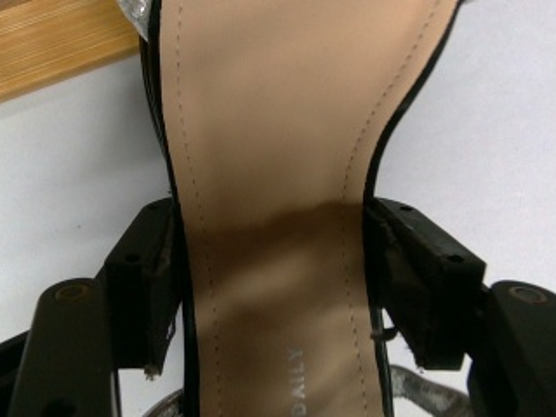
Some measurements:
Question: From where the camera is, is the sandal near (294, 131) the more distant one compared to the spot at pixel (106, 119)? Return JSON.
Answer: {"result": false}

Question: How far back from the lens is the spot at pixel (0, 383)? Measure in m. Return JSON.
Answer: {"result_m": 0.060}

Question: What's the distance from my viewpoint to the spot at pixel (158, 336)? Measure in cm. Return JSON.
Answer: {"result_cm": 7.4}

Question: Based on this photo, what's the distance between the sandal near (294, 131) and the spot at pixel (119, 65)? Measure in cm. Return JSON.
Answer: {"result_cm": 6.5}

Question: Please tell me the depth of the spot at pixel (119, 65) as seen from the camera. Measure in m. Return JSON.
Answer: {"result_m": 0.114}

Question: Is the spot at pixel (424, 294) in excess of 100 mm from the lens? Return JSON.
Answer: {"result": false}

